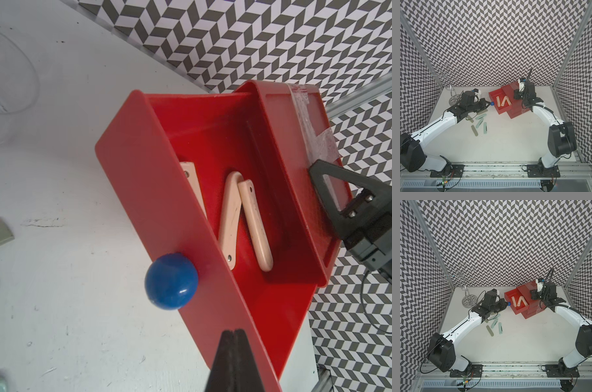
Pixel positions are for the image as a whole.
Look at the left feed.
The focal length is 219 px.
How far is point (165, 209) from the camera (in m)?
0.13
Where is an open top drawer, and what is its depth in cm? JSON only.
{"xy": [148, 190], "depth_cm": 13.2}
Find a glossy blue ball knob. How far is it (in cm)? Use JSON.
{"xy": [171, 281], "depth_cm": 11.9}
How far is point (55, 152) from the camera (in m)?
0.26
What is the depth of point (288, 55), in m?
0.49
